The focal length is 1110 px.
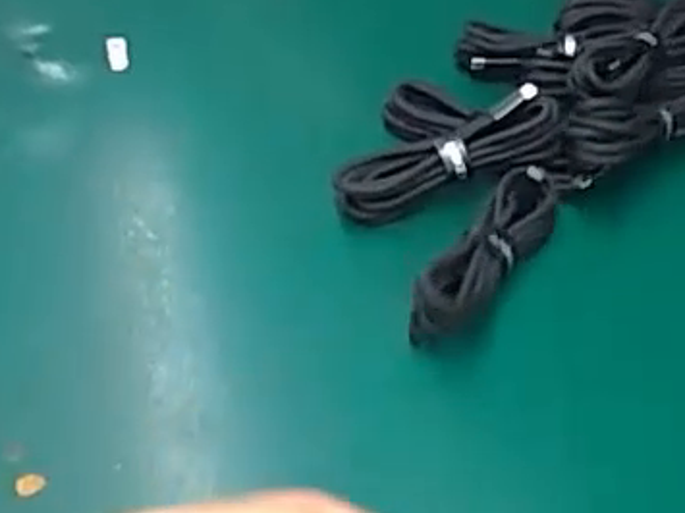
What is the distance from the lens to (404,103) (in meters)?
0.56

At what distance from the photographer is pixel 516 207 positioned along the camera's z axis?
50.2cm

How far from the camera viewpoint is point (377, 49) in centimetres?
84.1

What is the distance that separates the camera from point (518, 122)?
1.717 ft

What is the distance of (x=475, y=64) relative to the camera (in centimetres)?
60.0
